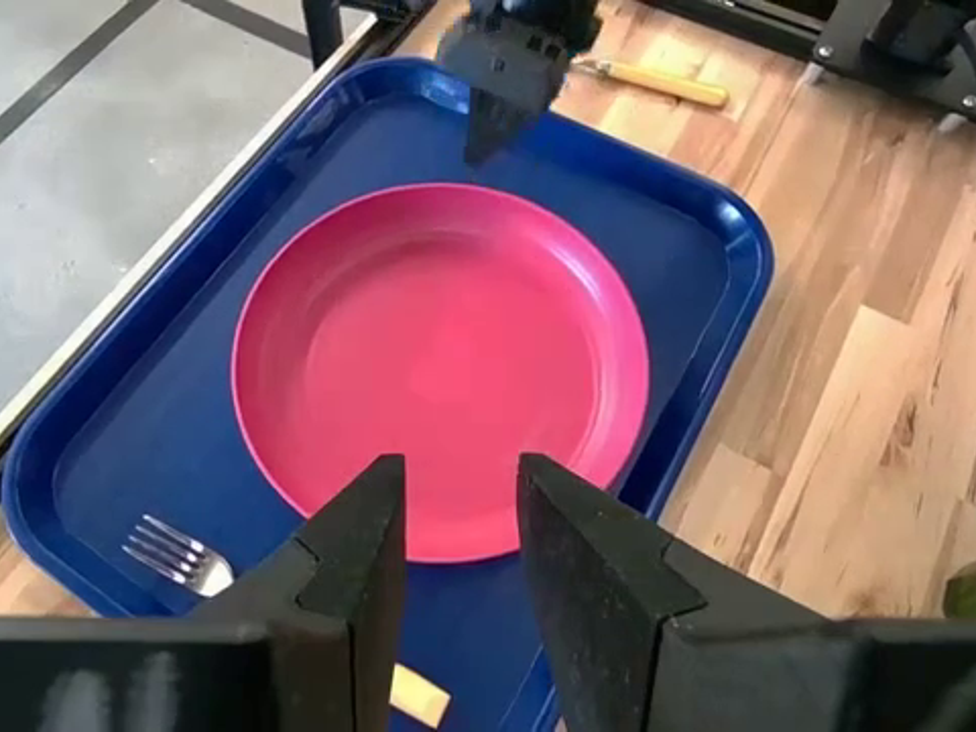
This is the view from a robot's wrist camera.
**Tell me how the hand must move, in its own frame, to be at the small fork seen at (163, 547).**
159 mm to the left, 178 mm down and 237 mm forward to reach the small fork seen at (163, 547).

**What's the approach-axis offset to the pink plate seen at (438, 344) from the fingertips?**
Around 320 mm forward.

